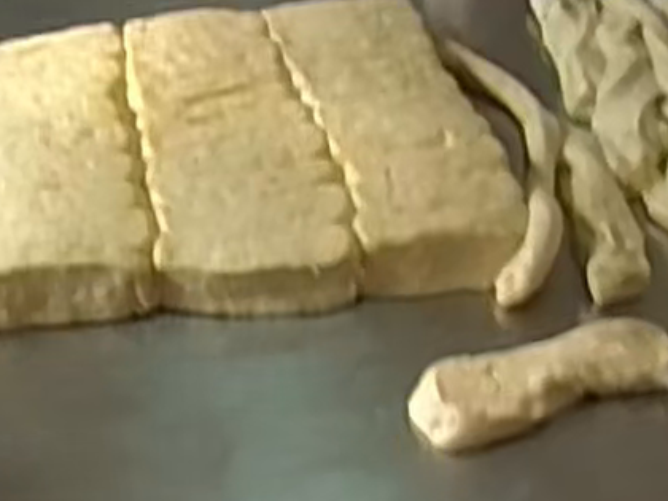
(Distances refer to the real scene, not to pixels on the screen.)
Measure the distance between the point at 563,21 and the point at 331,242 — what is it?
321 millimetres

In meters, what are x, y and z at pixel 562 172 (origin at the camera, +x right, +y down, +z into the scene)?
(0.148, -0.051, 0.790)

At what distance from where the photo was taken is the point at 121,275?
2.275 ft

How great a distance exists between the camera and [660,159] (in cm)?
79.3

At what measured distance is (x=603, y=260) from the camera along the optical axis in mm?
712

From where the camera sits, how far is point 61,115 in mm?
782

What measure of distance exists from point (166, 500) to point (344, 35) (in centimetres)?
39.2

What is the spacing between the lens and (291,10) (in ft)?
2.933

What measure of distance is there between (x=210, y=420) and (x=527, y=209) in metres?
0.231

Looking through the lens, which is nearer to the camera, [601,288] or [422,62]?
[601,288]

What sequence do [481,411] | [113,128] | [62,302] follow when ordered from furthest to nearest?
[113,128]
[62,302]
[481,411]

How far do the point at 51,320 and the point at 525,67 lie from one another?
49.0 centimetres

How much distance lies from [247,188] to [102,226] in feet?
0.308

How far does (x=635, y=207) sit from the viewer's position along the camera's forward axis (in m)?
0.777

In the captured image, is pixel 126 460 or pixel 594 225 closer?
pixel 126 460

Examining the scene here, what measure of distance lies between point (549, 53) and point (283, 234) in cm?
30.7

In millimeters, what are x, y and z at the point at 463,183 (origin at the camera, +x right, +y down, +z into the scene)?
(79, -41, 739)

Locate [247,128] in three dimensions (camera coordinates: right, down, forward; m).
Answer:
(-0.058, -0.081, 0.776)

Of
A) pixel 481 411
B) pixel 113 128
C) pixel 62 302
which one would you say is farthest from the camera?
pixel 113 128

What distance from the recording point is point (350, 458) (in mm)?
642

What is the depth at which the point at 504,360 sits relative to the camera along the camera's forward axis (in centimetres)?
65.3

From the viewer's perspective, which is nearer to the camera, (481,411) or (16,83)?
(481,411)

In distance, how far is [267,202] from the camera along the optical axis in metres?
0.722
